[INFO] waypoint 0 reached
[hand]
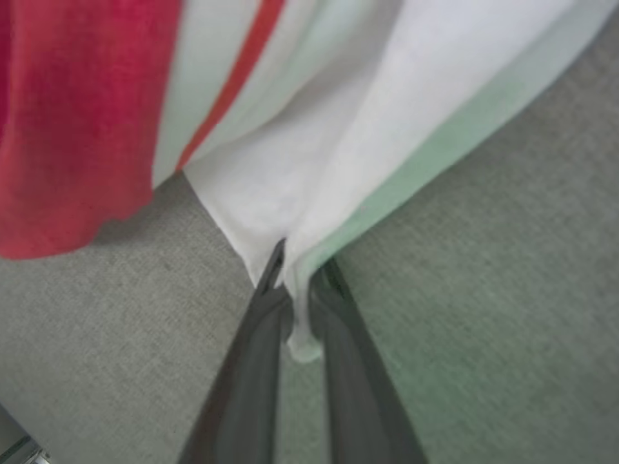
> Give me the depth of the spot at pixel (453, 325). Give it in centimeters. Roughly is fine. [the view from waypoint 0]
roughly 9 centimeters
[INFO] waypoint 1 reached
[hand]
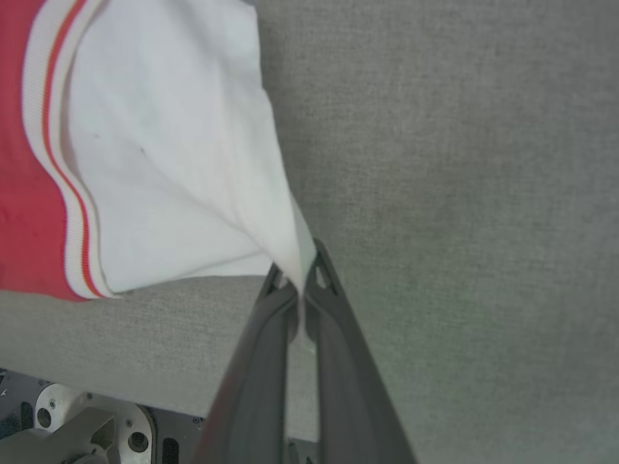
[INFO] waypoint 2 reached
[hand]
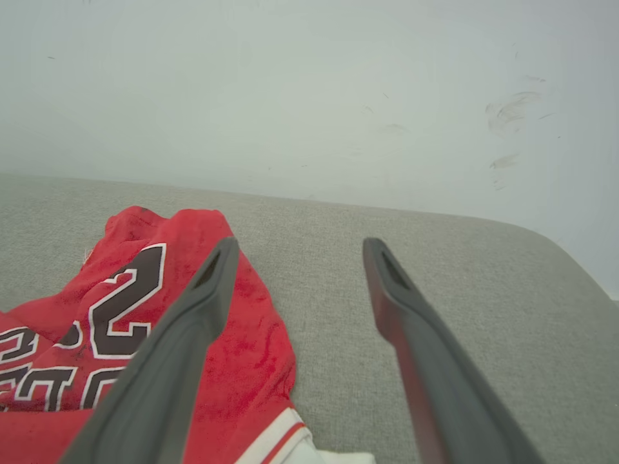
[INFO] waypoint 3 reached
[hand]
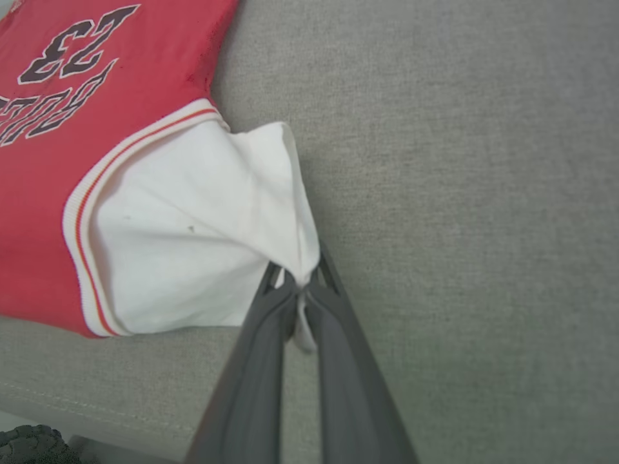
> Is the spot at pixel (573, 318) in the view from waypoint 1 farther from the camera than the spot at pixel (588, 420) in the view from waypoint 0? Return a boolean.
true
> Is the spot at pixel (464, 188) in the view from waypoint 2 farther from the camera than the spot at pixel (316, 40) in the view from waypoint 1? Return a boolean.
true
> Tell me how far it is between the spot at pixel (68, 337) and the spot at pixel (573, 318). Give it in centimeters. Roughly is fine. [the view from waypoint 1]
roughly 24 centimeters
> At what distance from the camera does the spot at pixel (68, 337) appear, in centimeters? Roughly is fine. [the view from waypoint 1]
roughly 16 centimeters
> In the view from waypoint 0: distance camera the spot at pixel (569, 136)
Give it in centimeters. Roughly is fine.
roughly 8 centimeters
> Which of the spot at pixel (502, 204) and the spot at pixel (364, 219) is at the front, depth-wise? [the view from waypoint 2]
the spot at pixel (364, 219)
